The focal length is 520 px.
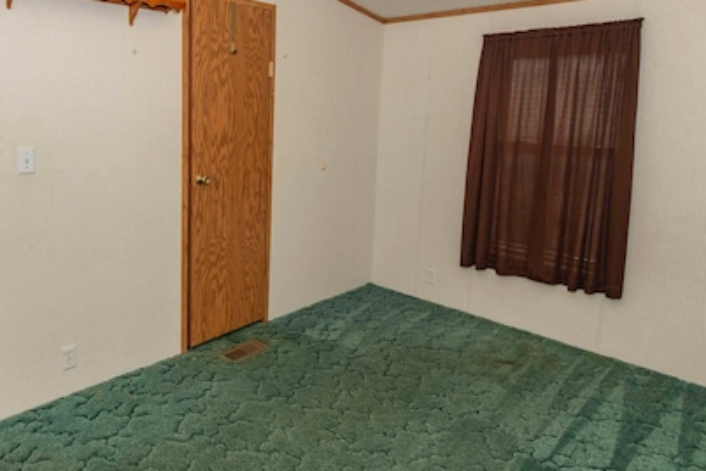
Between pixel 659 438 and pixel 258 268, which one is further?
pixel 258 268

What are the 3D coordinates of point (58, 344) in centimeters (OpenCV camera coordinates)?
(-148, 55, 250)

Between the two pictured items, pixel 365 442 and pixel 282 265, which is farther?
pixel 282 265

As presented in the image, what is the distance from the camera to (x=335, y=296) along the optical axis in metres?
4.27

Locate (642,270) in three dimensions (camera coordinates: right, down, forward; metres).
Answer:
(1.66, 0.19, 3.42)

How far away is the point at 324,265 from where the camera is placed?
4134 millimetres

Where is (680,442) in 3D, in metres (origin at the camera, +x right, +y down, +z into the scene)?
(1.46, 0.93, 2.77)

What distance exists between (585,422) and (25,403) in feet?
8.91

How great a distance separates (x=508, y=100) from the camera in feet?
11.8

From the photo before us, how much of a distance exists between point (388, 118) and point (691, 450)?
9.07ft

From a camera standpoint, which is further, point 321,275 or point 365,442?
point 321,275

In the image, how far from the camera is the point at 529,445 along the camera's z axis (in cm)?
260

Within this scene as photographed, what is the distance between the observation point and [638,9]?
317 centimetres

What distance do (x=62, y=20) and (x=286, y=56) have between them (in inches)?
59.9

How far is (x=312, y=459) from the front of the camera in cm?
234

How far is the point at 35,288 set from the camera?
2.35 metres

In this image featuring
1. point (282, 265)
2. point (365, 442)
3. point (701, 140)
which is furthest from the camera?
point (282, 265)

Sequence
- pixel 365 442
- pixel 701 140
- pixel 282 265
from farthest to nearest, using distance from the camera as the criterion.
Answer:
1. pixel 282 265
2. pixel 701 140
3. pixel 365 442

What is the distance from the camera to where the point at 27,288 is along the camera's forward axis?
91.2 inches

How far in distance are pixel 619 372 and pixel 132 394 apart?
2769mm

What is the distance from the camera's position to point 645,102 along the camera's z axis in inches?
128

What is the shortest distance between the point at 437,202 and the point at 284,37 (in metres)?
1.69

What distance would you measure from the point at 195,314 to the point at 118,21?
1.74m
